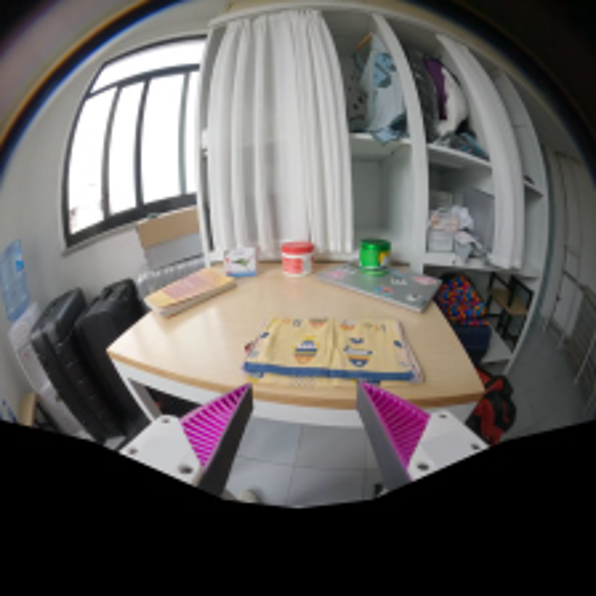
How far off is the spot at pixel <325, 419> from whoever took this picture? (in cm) 30.3cm
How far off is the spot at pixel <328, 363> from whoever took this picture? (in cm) 33.3cm
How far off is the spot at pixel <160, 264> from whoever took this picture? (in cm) 97.6cm
